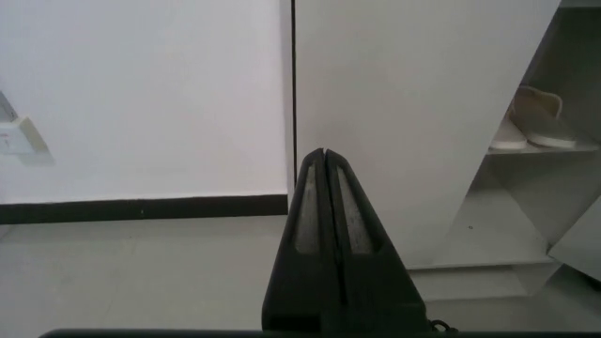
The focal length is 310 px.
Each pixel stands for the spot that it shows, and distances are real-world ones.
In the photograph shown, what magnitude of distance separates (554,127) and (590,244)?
0.635 ft

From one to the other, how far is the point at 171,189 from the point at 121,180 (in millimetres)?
107

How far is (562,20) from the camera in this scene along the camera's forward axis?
0.51 meters

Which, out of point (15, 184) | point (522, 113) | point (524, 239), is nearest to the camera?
point (522, 113)

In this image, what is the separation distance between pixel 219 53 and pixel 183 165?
262 millimetres

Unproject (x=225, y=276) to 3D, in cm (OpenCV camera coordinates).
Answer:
(-15.4, 21.8, 64.7)

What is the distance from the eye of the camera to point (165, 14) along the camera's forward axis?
479mm

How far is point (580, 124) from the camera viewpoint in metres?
0.47

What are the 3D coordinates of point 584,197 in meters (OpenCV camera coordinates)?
(0.441, 0.037, 0.467)

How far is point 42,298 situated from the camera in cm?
61.8

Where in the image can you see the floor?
(141,272)

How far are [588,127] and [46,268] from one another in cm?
105.2

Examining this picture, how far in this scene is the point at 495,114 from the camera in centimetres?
32.5

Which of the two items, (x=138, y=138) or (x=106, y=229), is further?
(x=106, y=229)

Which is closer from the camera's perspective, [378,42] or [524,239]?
[378,42]

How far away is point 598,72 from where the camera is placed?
446mm

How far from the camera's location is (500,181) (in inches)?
26.06

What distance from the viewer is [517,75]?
298 mm
